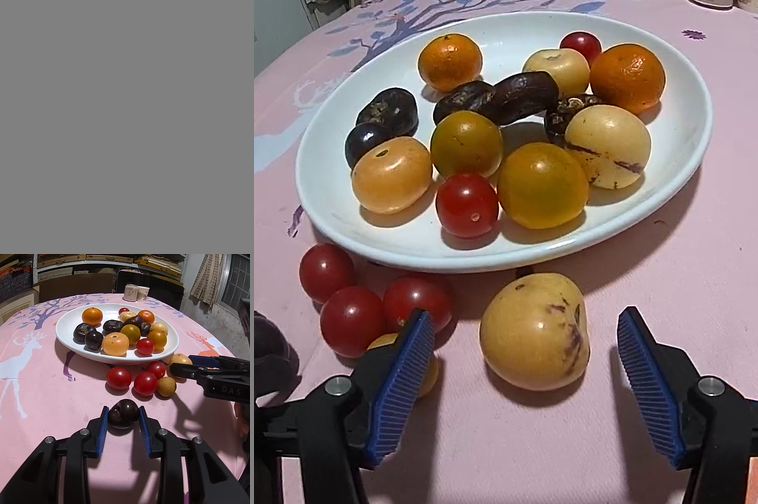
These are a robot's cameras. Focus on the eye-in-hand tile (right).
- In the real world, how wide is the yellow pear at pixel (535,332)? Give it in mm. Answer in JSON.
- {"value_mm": 36}
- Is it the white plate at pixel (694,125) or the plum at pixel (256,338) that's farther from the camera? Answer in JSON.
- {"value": "white plate"}
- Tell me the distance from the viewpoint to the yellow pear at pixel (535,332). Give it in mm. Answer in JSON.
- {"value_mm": 109}
